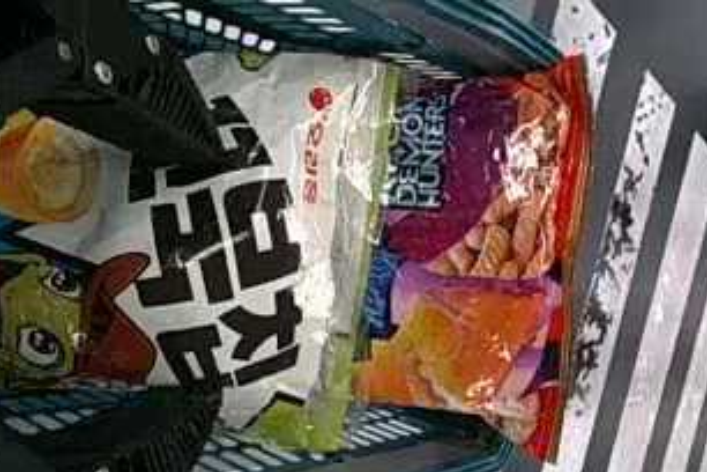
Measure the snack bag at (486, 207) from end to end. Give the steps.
Physical size ≈ 14.2 cm
Endpoints: (456, 410), (507, 76)
Size in the image = √((507 - 456)² + (410 - 76)²) = 338 px
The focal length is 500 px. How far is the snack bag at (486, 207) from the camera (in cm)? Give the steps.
Depth = focal length × physical size / size in the image = 500 × 14.2 / 338 = 21.0 cm
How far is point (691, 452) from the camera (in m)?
3.755
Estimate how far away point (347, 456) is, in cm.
21.6
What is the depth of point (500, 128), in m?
0.204
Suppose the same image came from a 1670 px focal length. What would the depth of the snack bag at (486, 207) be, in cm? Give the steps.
Depth = focal length × physical size / size in the image = 1670 × 14.2 / 338 = 70.2 cm
